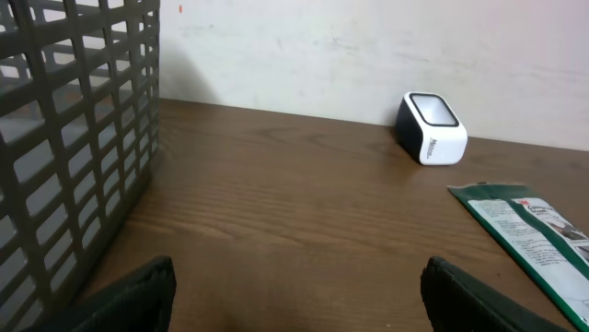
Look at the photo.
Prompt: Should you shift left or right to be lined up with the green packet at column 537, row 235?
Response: Right

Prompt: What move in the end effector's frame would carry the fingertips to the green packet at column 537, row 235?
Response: 29.2 cm right, 16.2 cm down and 21.6 cm forward

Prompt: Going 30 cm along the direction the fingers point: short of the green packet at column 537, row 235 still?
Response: No

